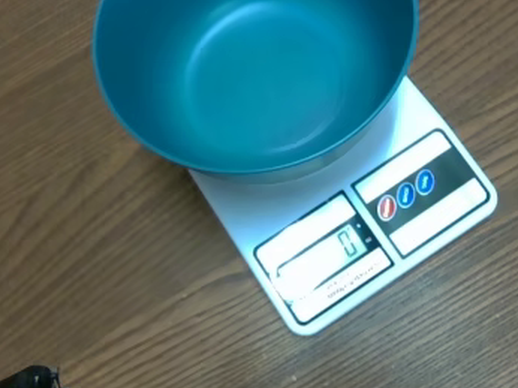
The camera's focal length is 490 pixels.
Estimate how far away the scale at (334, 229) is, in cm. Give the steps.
True size ≈ 15.2 cm
Opposite edges: (245, 258), (449, 127)
Size in the image = √((449 − 245)² + (258 − 127)²) = 242 px
Depth = focal length × true size / size in the image = 490 × 15.2 / 242 = 30.8 cm
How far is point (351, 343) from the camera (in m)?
0.299
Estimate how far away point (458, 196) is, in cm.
29.9
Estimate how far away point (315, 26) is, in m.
0.312
